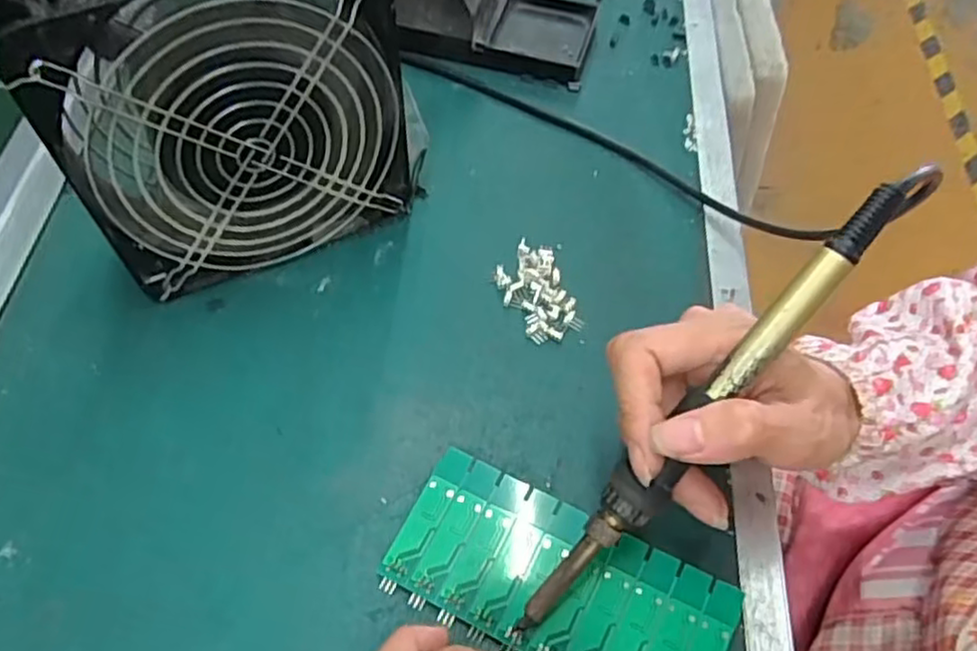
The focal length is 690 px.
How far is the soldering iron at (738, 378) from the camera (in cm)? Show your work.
Opposite edges: (914, 171), (516, 631)
True size parallel to the image plane ≈ 21.5 cm
Size in the image = √((914 − 516)² + (631 − 171)²) = 608 px
Depth = focal length × true size ÷ size in the image = 690 × 21.5 ÷ 608 = 24.4 cm
